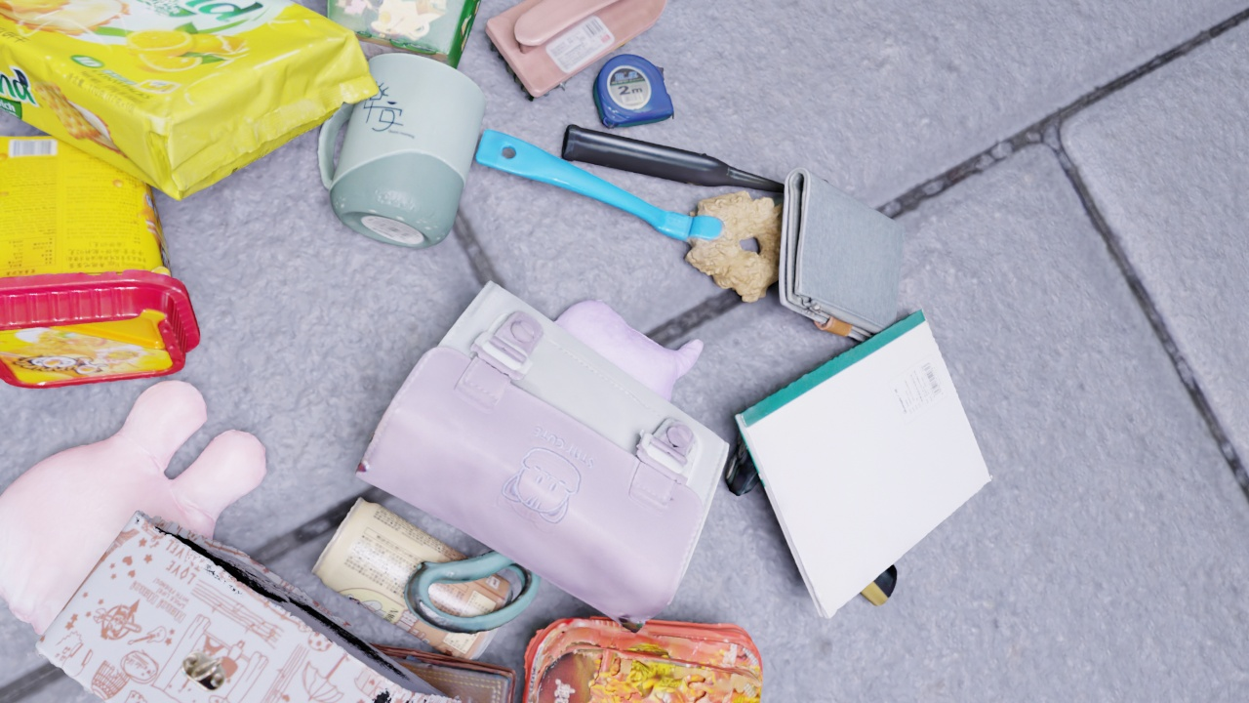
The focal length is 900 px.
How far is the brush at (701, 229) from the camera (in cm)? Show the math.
Edge pixels: (488, 128), (777, 278)
Physical span across the line of sight ≈ 23.5 cm
Span in the image = √((777 - 488)² + (278 - 128)²) = 326 px
Distance from the camera = focal length · physical span / span in the image = 900 · 23.5 / 326 = 64.9 cm
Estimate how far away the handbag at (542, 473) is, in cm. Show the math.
Edge pixels: (405, 378), (697, 541)
Physical span across the line of sight ≈ 20.9 cm
Span in the image = √((697 - 405)² + (541 - 378)²) = 334 px
Distance from the camera = focal length · physical span / span in the image = 900 · 20.9 / 334 = 56.3 cm
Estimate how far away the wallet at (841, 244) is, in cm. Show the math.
Edge pixels: (796, 169), (864, 339)
Physical span across the line of sight ≈ 13.7 cm
Span in the image = √((864 - 796)² + (339 - 169)²) = 183 px
Distance from the camera = focal length · physical span / span in the image = 900 · 13.7 / 183 = 67.4 cm
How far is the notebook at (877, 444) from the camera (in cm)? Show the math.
Edge pixels: (776, 518), (965, 413)
Physical span across the line of sight ≈ 15.6 cm
Span in the image = √((965 - 776)² + (518 - 413)²) = 216 px
Distance from the camera = focal length · physical span / span in the image = 900 · 15.6 / 216 = 65.0 cm
